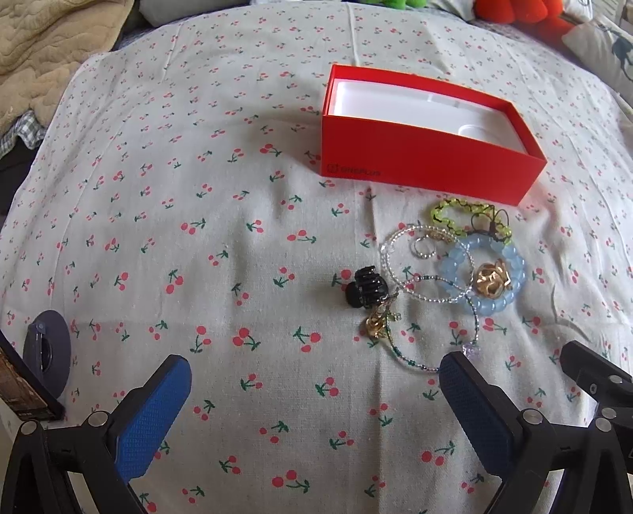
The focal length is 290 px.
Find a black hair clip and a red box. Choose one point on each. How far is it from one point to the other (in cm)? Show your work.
Black hair clip: pixel (368, 291), depth ≈ 15.8 cm
Red box: pixel (363, 145), depth ≈ 19.1 cm
Gap in the image plane ≈ 10.0 cm
Depth gap = 19.1 - 15.8 = 3.3 cm
Distance = √(gap in the image plane² + depth gap²) = √(10.0² + 3.3²) = 10.5 cm
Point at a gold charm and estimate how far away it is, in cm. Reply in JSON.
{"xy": [493, 277], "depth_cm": 17.4}
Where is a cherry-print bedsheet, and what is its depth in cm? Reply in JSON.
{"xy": [174, 216], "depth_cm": 20.4}
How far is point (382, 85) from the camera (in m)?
0.223
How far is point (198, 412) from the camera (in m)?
0.138
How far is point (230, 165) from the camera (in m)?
0.224
